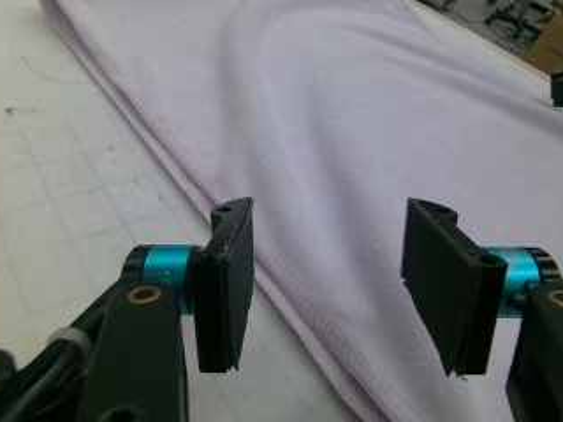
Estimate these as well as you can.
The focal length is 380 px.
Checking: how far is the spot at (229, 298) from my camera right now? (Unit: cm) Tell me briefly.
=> About 7.5 centimetres from the camera.
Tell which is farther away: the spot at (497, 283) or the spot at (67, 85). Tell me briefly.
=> My answer is the spot at (67, 85).
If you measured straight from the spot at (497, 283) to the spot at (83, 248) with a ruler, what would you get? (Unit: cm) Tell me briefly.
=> Estimated: 13.6 centimetres.
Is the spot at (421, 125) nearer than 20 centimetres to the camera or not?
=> No.
